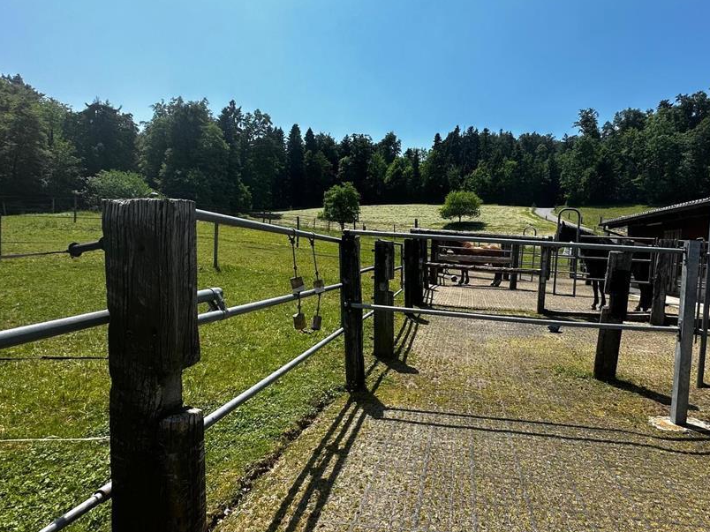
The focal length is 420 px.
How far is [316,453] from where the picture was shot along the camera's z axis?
8.07ft

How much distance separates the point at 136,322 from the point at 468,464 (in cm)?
192

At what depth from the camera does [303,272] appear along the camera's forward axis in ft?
46.4

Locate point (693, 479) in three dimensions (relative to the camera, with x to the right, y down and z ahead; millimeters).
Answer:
(1838, 1162, 2060)

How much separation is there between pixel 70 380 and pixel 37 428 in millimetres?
926

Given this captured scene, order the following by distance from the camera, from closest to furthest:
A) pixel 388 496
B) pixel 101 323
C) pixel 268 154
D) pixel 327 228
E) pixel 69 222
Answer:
pixel 101 323, pixel 388 496, pixel 69 222, pixel 327 228, pixel 268 154

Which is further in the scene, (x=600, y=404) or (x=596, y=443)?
(x=600, y=404)

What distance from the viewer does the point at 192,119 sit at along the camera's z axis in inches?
2248

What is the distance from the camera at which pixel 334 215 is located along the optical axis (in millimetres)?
49785

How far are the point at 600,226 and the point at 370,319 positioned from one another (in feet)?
52.0

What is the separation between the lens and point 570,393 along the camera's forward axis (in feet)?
11.0

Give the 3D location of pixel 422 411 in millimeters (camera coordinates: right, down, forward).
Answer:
(511, 1063, 3046)

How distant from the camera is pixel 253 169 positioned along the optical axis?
241ft

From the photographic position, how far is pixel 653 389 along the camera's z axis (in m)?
3.43

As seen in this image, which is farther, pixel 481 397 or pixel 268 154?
pixel 268 154

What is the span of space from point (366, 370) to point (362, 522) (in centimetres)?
209

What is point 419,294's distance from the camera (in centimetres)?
709

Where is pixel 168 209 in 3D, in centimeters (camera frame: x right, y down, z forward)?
(-47, -15, 118)

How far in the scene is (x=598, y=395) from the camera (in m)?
3.30

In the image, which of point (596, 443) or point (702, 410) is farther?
point (702, 410)

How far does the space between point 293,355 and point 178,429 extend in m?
3.41

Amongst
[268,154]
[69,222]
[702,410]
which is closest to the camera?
[702,410]

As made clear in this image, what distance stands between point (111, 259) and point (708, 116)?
99.3 meters
